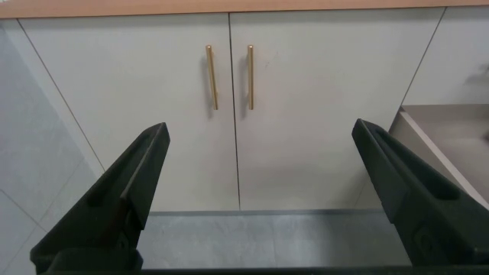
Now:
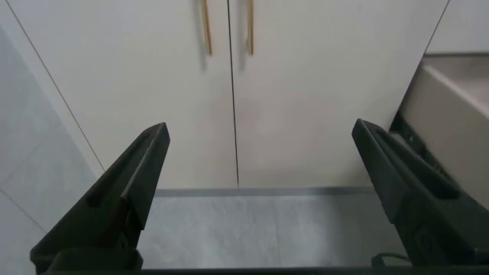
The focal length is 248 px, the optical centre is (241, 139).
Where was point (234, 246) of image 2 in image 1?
[235, 263]
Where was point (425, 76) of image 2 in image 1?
[401, 121]
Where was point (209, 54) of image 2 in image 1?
[215, 108]
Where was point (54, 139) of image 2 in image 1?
[77, 174]
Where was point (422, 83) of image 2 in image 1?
[399, 128]
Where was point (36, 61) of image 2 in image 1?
[64, 111]
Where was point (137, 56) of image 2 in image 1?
[152, 108]
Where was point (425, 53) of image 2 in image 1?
[404, 100]
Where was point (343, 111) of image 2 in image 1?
[333, 148]
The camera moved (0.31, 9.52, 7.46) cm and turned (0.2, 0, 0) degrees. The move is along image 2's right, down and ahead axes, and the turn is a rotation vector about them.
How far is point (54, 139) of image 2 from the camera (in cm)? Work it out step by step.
Same point in image 1: (77, 174)
Lens distortion: small
Corrected for the turn = (77, 174) rotated by (-0.2, 0, 0) degrees = (77, 175)
Shift in y = 175 − 139 = 36 px
Pixels from centre = 175 − 139 = 36 px
Depth = (focal length × move down − pixels from centre × move ahead) / shift = (248 × 9.52 − 36 × 7.46) / 36 = (2360.96 − 268.56) / 36 = 2092.4 / 36 = 58.1 cm
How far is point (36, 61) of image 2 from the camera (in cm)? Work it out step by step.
Same point in image 1: (64, 111)
Lens distortion: small
Corrected for the turn = (64, 111) rotated by (-0.2, 0, 0) degrees = (64, 112)
Shift in y = 112 − 61 = 51 px
Pixels from centre = 112 − 139 = -27 px
Depth = (focal length × move down − pixels from centre × move ahead) / shift = (248 × 9.52 − (-27) × 7.46) / 51 = (2360.96 − (-201.42)) / 51 = 2562.38 / 51 = 50.2 cm
